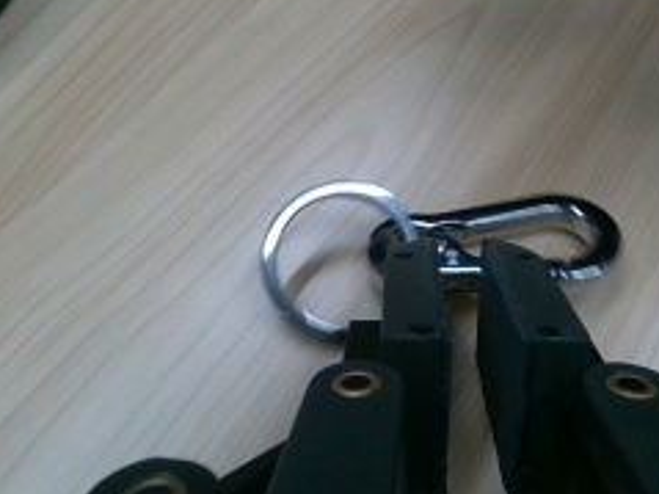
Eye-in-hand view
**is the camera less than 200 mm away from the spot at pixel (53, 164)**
yes

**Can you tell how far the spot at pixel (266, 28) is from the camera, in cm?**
Approximately 15.5 cm.

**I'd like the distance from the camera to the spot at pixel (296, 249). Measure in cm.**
It's 12.3 cm away.

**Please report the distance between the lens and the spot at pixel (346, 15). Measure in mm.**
Looks like 155 mm.

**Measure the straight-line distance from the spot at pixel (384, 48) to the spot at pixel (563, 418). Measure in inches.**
Roughly 4.3 in.

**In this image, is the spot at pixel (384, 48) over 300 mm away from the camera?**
no

